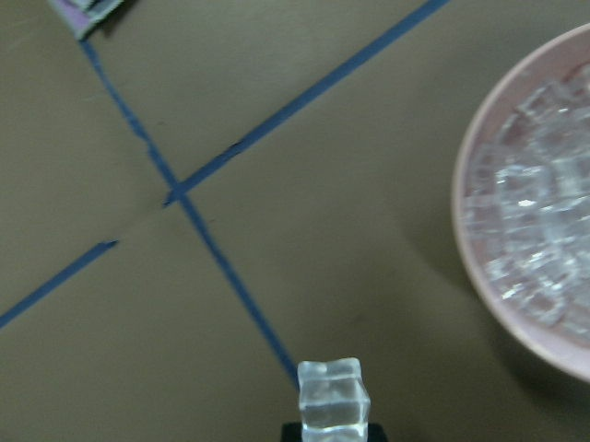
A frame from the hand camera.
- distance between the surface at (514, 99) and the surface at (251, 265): 22.5 cm.
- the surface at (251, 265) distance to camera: 35.5 cm.
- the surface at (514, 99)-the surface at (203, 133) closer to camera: The surface at (514, 99).
